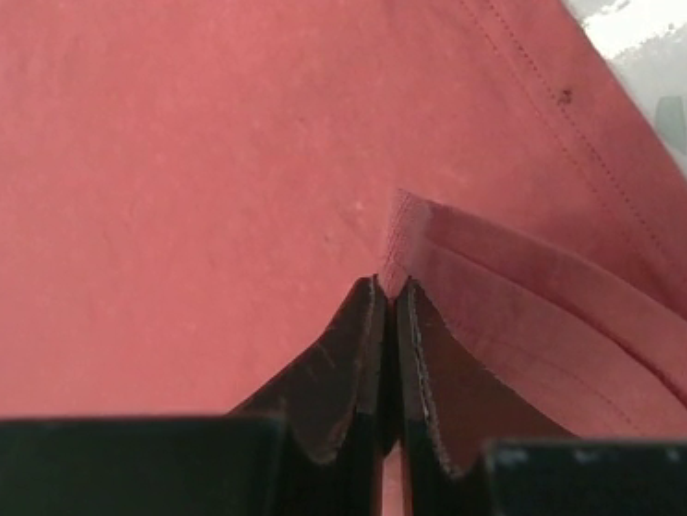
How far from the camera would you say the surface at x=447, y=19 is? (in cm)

19.4 cm

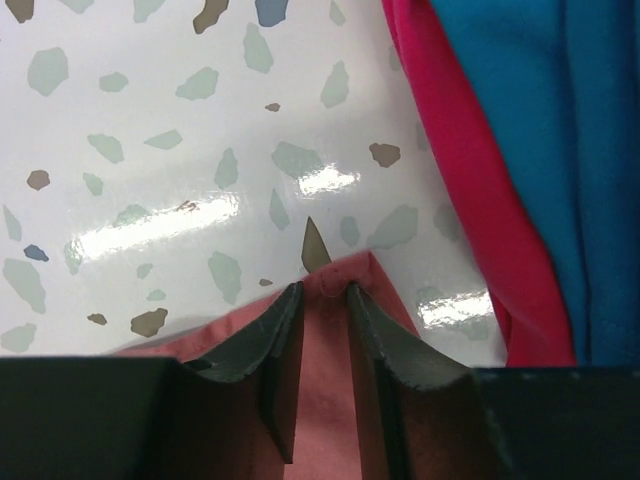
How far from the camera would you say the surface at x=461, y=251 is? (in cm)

14.6 cm

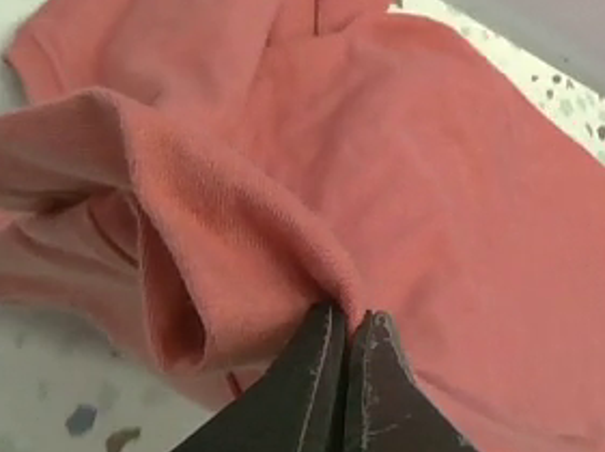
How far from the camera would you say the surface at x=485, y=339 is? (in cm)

54.4 cm

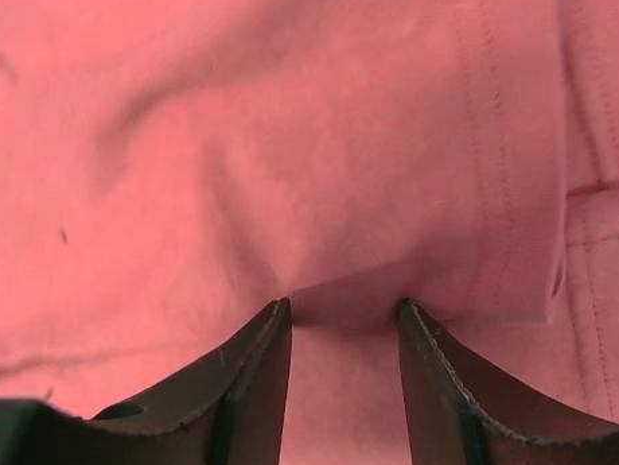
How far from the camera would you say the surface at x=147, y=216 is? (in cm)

16.4 cm

